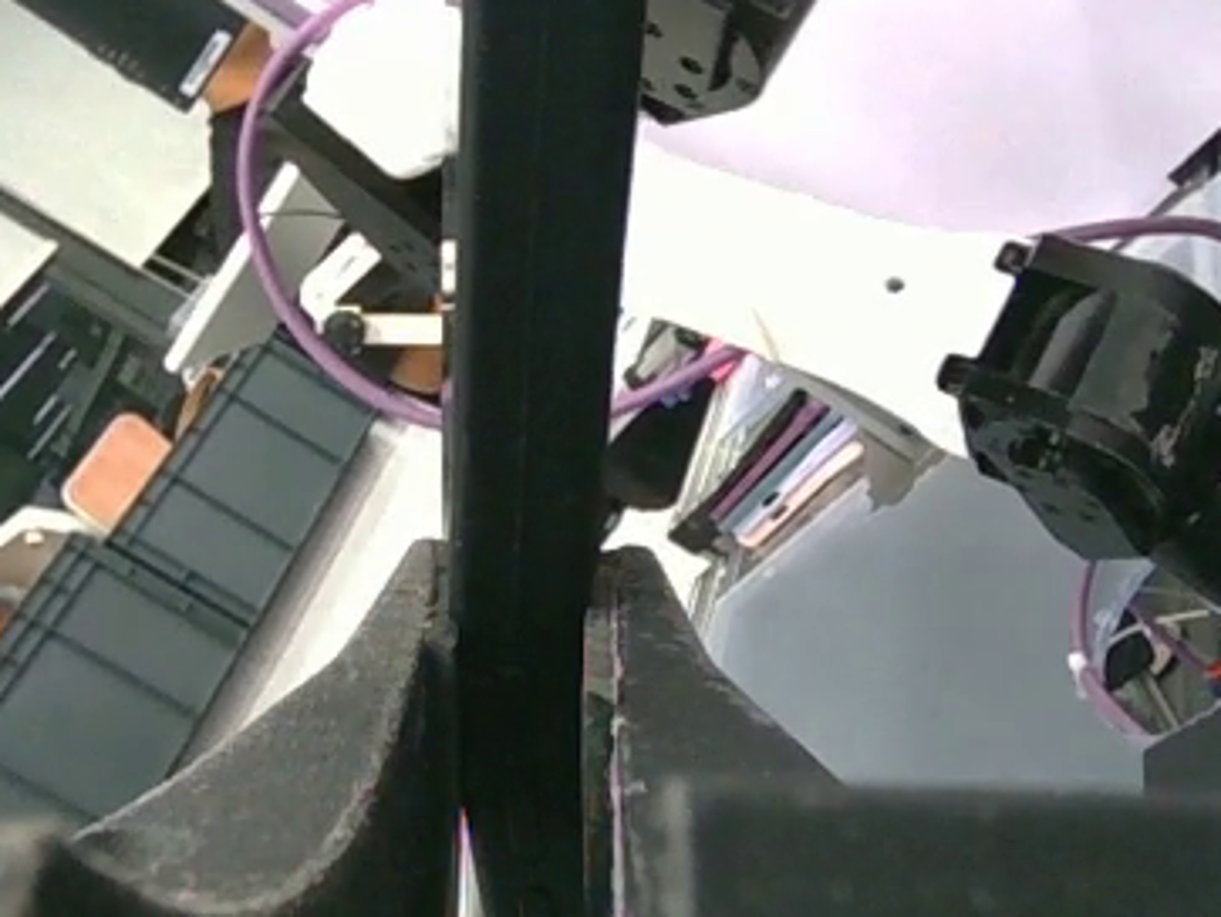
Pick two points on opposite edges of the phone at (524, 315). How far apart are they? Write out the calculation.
Actual size ≈ 1.2 cm
Edges: (453, 312), (618, 319)
Size in pixels = √((618 − 453)² + (319 − 312)²) = 165 px
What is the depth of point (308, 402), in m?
2.743
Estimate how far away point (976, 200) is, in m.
0.819
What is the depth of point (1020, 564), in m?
0.702
